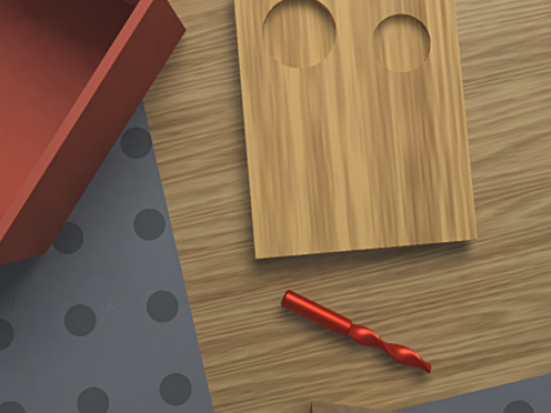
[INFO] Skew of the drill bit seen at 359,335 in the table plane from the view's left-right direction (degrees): 26
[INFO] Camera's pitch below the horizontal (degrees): 88
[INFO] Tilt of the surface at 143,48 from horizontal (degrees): 90
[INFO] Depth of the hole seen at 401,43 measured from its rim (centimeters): 0.4
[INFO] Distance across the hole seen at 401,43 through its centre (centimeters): 3.3
